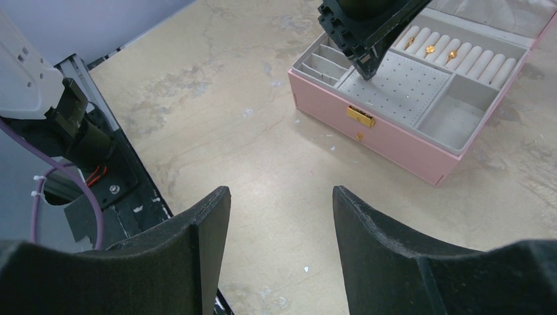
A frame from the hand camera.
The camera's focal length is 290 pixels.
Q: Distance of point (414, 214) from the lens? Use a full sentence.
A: Point (414, 214) appears at a camera distance of 34.2 centimeters.
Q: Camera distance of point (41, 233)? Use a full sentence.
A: The camera is separated from point (41, 233) by 41.5 centimeters.
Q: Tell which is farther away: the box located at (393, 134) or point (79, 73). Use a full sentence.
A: Of the box located at (393, 134) and point (79, 73), the one sitting further away is point (79, 73).
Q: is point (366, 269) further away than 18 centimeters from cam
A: nope
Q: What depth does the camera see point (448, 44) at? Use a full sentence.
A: The camera sees point (448, 44) at a depth of 36.1 centimeters.
